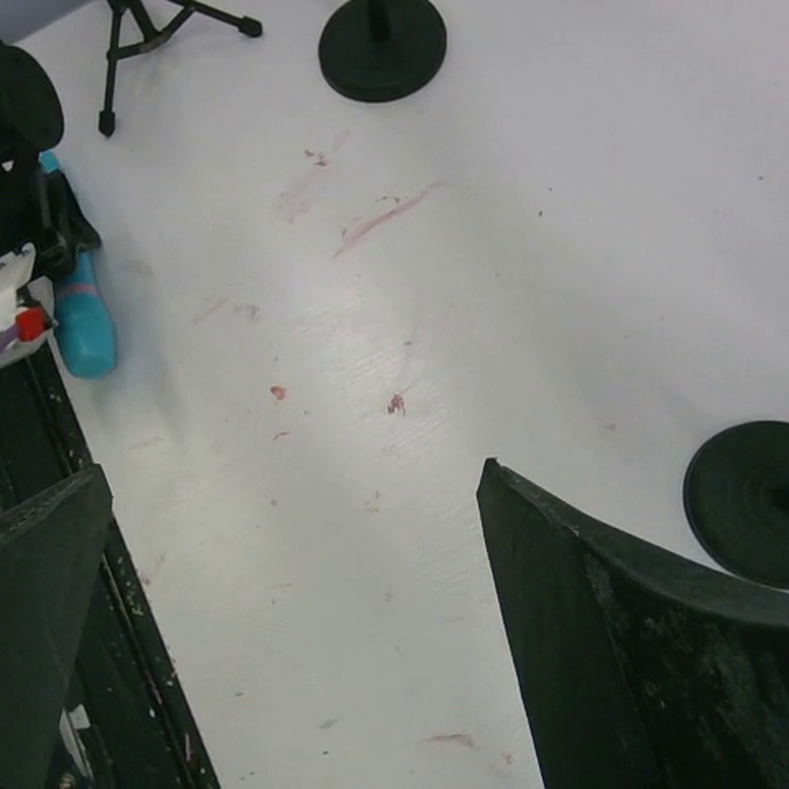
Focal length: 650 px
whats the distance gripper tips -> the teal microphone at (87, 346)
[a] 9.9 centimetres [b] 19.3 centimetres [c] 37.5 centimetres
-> [c]
